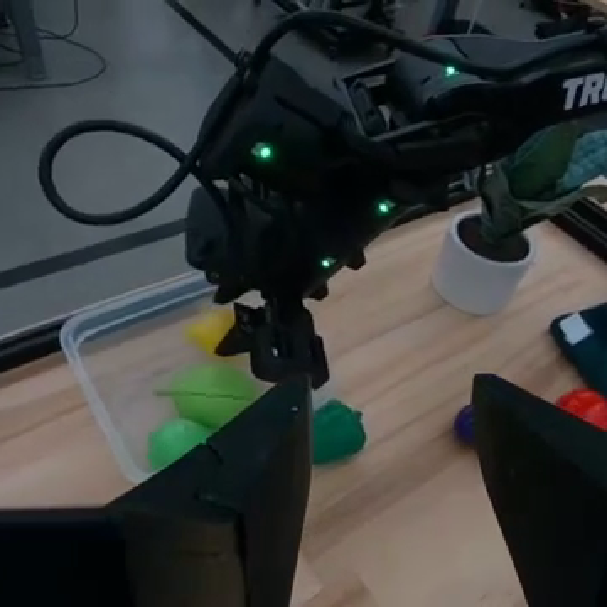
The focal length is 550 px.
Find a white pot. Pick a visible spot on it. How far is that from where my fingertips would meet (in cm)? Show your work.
Where the fingertips would meet: pixel (394, 404), depth ≈ 11.0 cm
White pot: pixel (472, 280), depth ≈ 58.5 cm
Ahead = object depth - fingertip depth = 58.5 - 11.0 = 47.5 cm
Right of the fingertips ≈ 12.8 cm
Down from the fingertips ≈ -4.9 cm
Total distance = √(ahead² + right² + down²) = √(47.5² + 12.8² + (-4.9)²) = 49.4 cm
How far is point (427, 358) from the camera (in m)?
0.56
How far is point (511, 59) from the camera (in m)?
0.31
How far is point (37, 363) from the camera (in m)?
0.48
